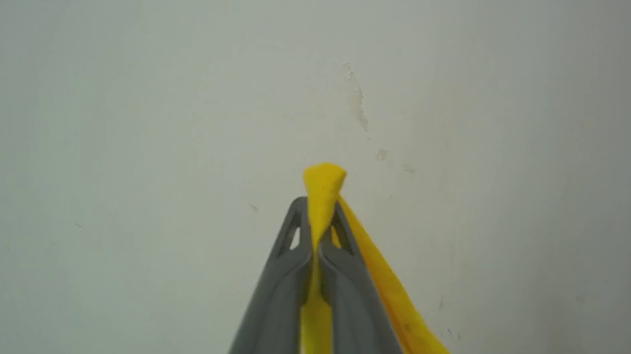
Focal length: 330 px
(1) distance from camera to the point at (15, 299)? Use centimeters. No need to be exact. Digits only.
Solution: 39
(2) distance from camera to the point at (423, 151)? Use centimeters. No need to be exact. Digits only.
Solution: 45
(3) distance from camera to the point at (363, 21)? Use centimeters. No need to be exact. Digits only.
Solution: 40
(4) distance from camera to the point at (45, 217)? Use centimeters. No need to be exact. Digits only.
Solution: 39
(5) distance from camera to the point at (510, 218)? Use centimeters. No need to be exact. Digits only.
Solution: 50
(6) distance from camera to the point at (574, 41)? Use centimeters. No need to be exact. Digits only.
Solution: 45
